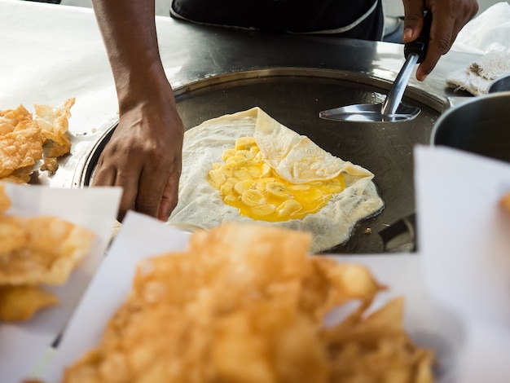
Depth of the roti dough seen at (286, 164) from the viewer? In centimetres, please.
85.9cm
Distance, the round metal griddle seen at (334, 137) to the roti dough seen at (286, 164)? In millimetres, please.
86mm
